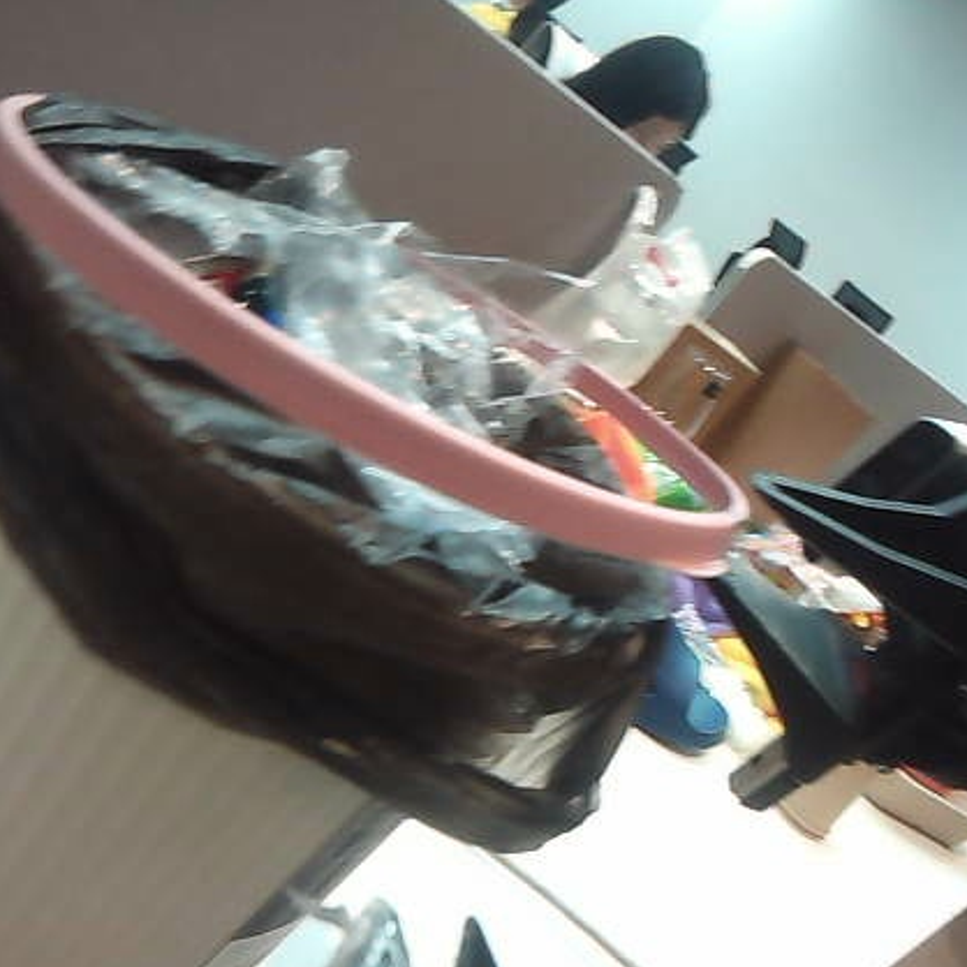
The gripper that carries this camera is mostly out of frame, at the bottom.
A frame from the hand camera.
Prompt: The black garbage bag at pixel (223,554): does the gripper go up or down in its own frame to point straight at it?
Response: Down.

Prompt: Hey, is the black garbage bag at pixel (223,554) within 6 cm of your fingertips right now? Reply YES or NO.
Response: NO.

